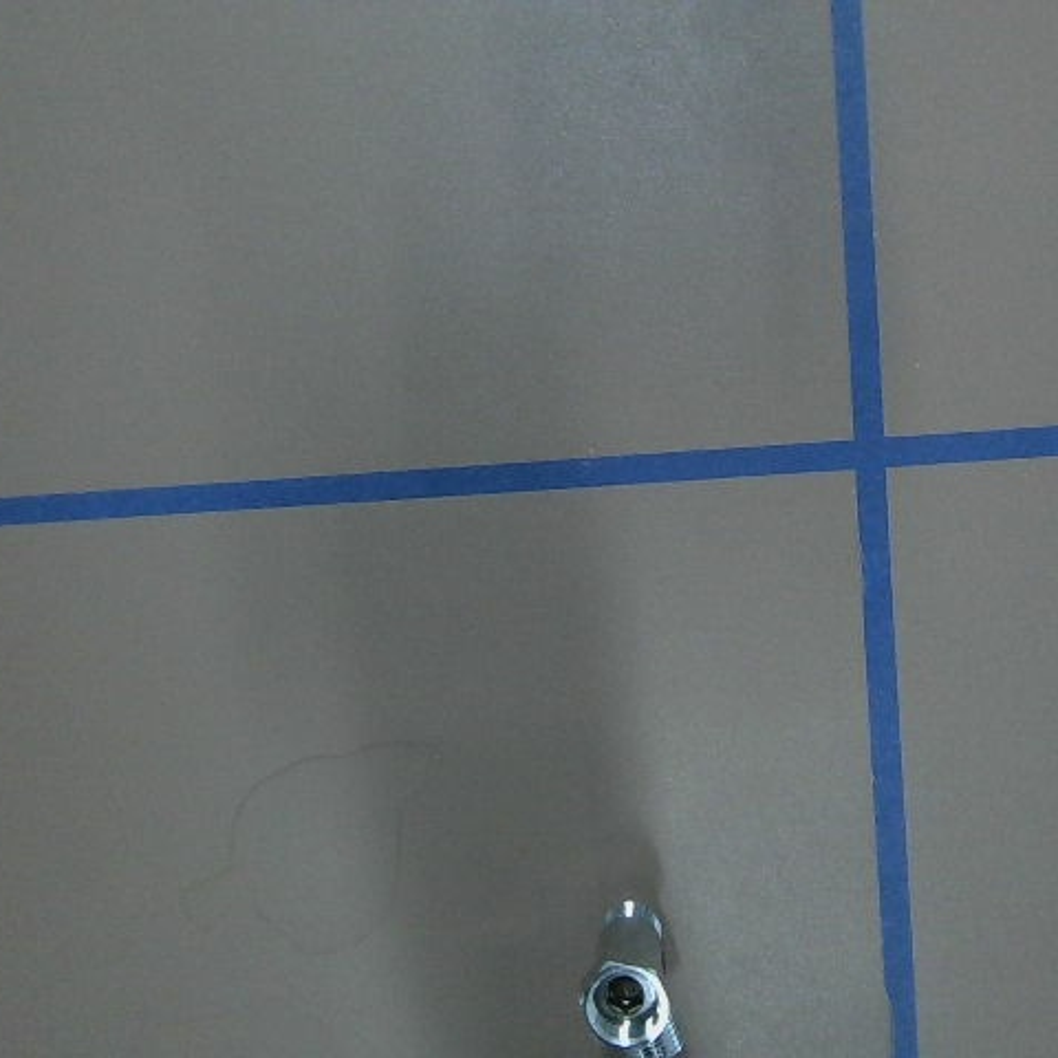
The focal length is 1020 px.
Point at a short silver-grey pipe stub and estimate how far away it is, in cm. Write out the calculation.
Pixel: (629, 1012)
Edge pixels: (583, 990), (662, 976)
Apparent span = √((662 - 583)² + (990 - 976)²) = 80 px
Physical span ≈ 2.3 cm
Depth = focal length × physical span / apparent span = 1020 × 2.3 / 80 = 29.3 cm
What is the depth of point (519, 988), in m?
0.35
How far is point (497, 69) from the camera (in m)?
0.34
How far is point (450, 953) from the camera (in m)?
0.35
